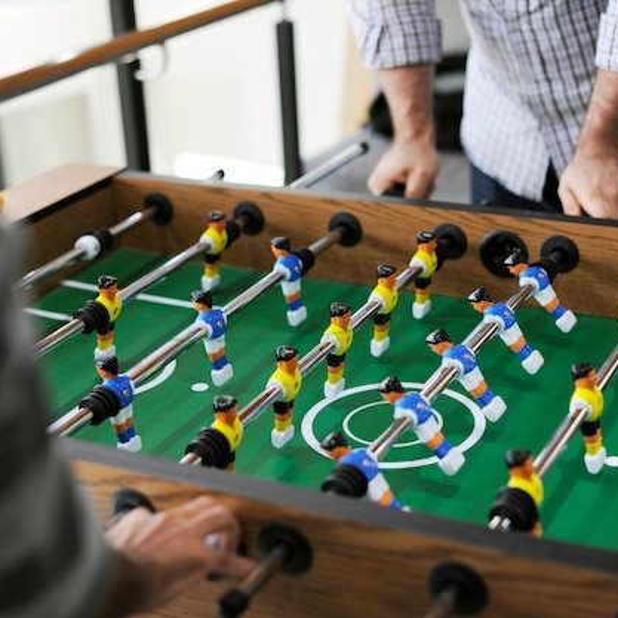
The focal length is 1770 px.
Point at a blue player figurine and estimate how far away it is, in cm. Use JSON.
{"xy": [212, 335], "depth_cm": 192.2}
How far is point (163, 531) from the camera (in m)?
1.46
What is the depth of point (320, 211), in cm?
216.0
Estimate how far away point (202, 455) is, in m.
1.67
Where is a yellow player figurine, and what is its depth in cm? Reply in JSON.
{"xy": [592, 412], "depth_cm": 172.5}
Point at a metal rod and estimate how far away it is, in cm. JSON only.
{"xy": [188, 341], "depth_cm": 189.8}
